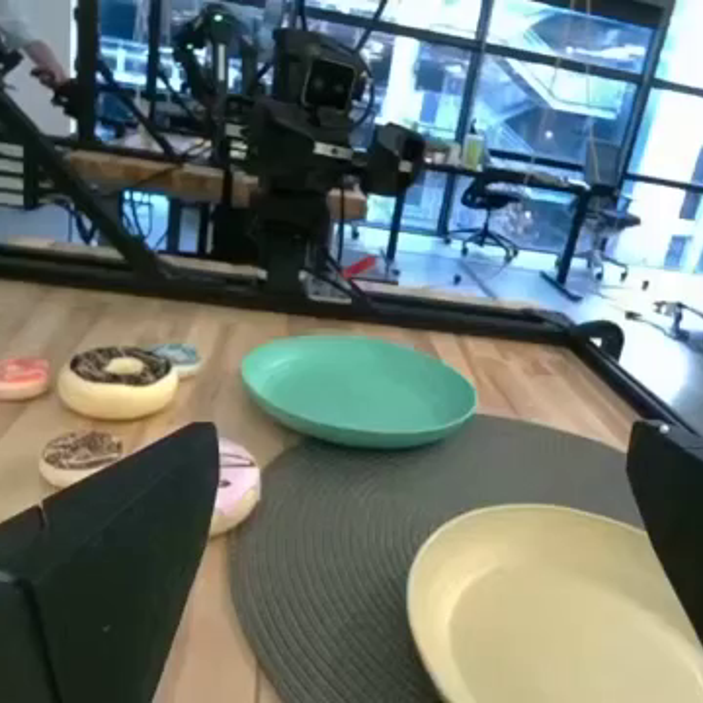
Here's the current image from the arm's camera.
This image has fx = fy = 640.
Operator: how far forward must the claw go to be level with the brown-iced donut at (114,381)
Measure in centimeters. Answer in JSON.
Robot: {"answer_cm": 32}
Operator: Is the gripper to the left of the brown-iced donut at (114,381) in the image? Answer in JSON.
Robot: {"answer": false}
